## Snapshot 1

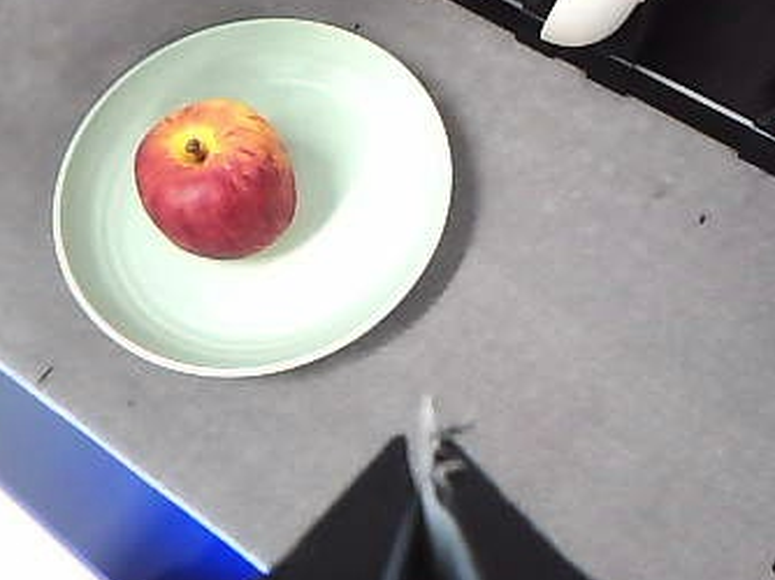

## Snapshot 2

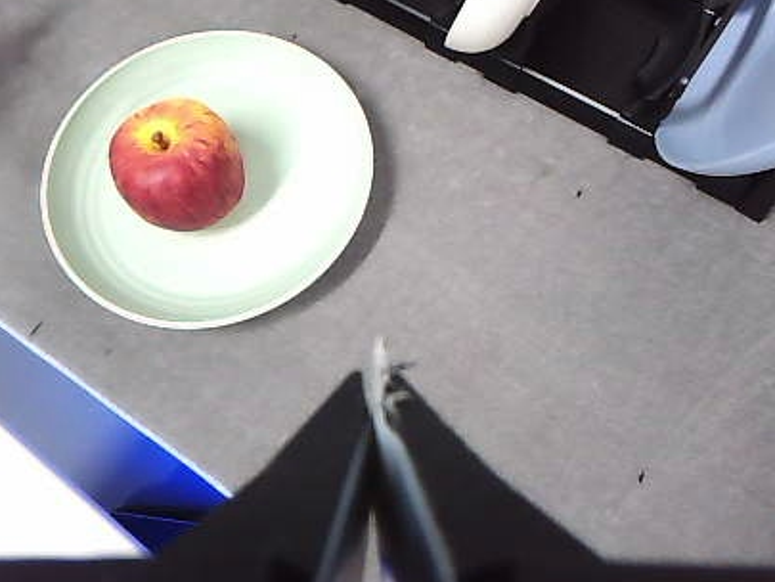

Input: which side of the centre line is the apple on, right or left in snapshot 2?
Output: Left.
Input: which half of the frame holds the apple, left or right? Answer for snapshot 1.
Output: Left.
